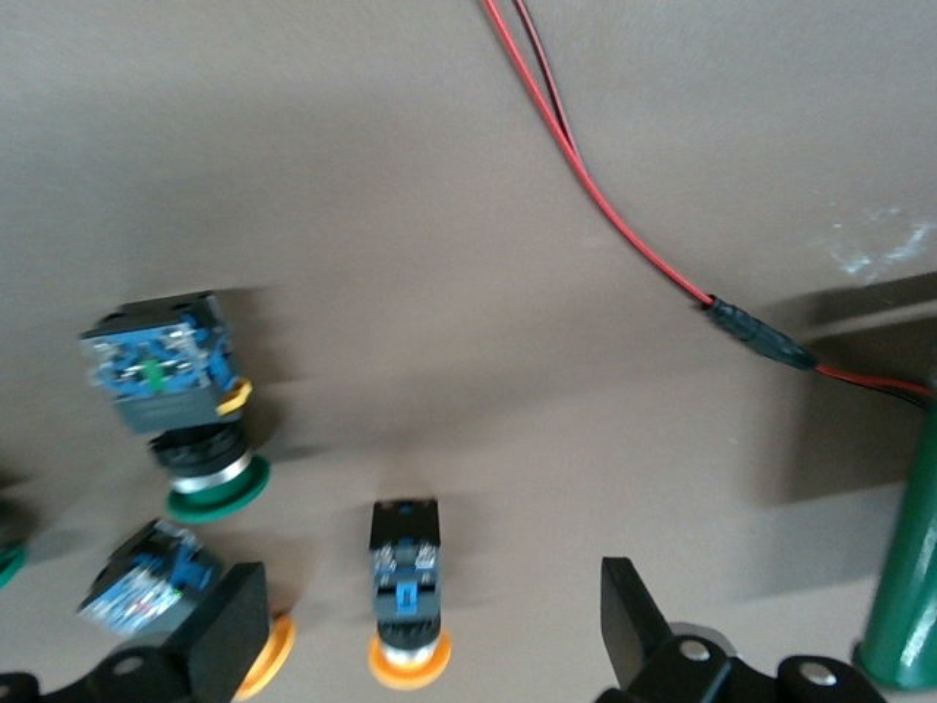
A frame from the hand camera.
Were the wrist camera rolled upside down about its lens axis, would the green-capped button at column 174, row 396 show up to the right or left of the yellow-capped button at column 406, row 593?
right
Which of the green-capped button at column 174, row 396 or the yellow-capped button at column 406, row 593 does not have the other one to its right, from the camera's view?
the yellow-capped button
